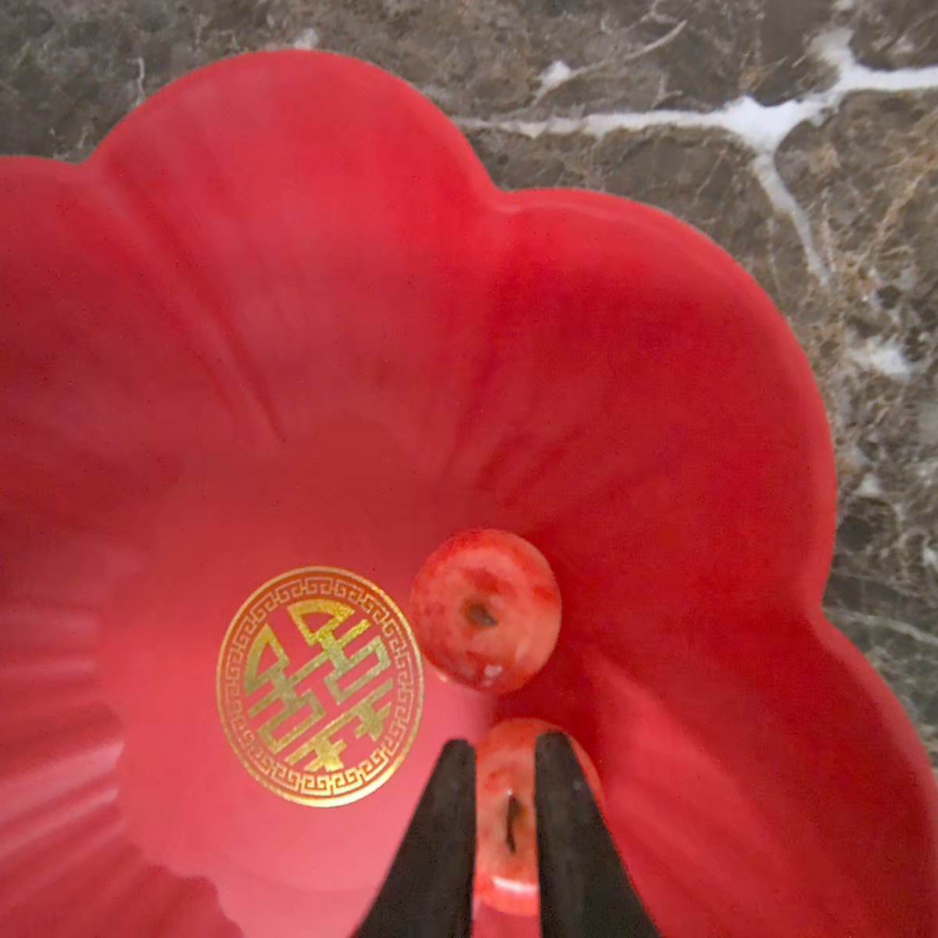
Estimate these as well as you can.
**My fingers vs the glossy scalloped fruit bowl near column 243, row 284: how far apart, left to right (inches)?**
Left 2.6 in

**Report the distance the glossy scalloped fruit bowl near column 243, row 284 lies ahead of the fingertips along the gripper's heading. I need it in inches.**
Roughly 2.8 in

**What is the vertical displacement of the glossy scalloped fruit bowl near column 243, row 284 from the gripper axis in the gripper's frame (inches)?**
Up 2.7 in

